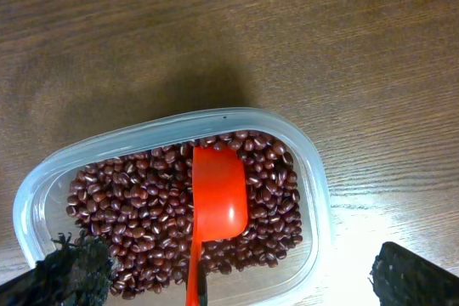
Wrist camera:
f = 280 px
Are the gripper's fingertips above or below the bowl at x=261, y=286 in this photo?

In the photo, the gripper's fingertips are above the bowl at x=261, y=286.

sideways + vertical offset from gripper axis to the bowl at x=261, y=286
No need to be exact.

It's 1 cm to the right and 7 cm down.

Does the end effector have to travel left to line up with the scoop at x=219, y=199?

Yep

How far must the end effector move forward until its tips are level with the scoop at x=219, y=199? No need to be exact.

The scoop at x=219, y=199: 5 cm.

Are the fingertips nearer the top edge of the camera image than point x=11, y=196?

Nope.

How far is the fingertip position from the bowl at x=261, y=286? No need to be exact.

It measures 9 cm.

